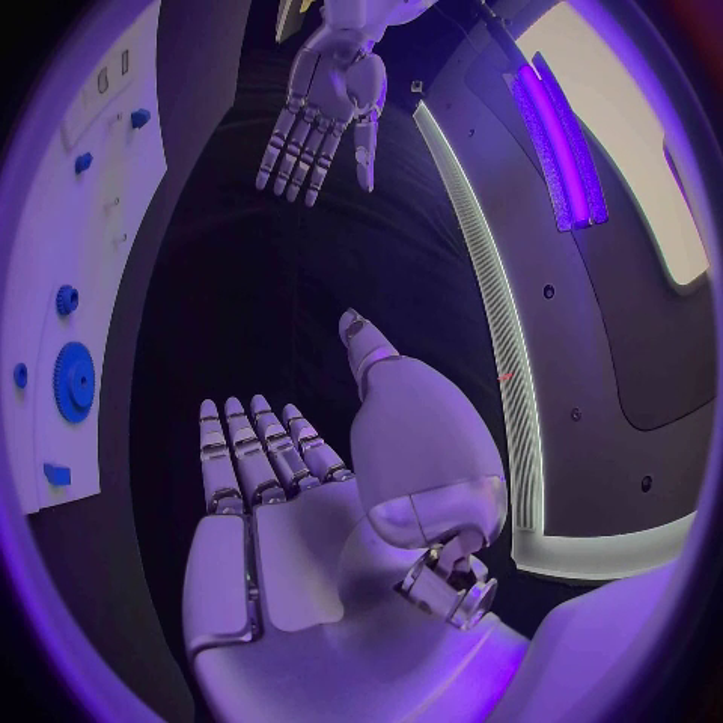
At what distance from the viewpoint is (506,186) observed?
36.88 inches

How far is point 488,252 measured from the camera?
3.545 feet

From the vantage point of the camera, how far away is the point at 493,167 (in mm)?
998

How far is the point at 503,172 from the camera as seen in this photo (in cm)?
93.7

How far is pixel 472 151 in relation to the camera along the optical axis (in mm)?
1120

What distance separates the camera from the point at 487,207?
3.568 feet

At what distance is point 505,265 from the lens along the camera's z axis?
40.10 inches

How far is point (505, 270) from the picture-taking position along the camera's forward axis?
1.02 meters

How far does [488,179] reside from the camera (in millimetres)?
1046
